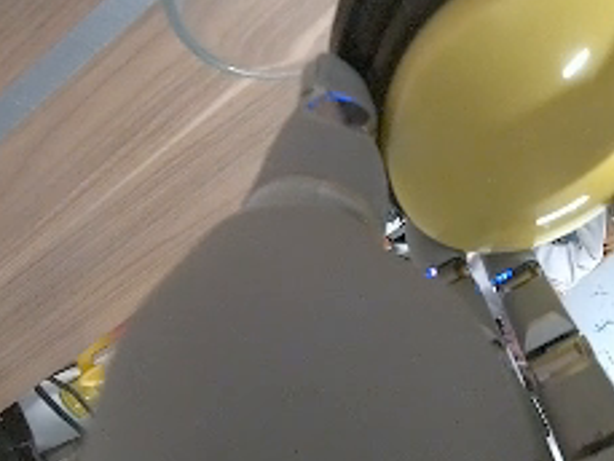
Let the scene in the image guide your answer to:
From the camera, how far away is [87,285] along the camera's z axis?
54.4cm

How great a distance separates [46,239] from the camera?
457 millimetres

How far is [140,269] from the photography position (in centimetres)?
56.2

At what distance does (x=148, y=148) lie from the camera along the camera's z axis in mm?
416

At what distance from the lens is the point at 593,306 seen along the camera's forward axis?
1.75 metres

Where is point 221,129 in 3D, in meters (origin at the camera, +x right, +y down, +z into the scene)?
(-0.051, -0.060, 0.435)

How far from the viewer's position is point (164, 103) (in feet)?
1.26

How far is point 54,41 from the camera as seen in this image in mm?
316

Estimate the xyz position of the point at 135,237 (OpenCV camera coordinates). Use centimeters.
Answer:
(-12.5, 0.8, 51.1)

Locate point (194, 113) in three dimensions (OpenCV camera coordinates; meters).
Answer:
(-0.063, -0.064, 0.407)

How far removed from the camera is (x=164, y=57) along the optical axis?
0.35m

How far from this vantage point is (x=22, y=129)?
35.8 cm
